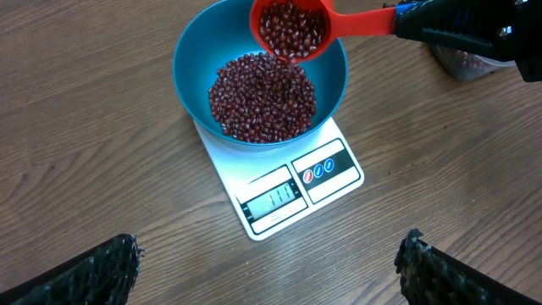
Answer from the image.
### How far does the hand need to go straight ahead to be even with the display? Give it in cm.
approximately 19.1 centimetres

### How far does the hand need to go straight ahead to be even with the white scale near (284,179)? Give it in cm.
approximately 20.2 centimetres

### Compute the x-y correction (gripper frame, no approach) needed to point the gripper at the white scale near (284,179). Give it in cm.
1.5 centimetres right; 9.5 centimetres down

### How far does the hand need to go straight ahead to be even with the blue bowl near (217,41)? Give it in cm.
approximately 26.4 centimetres

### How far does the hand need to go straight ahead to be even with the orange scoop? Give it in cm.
approximately 14.4 centimetres

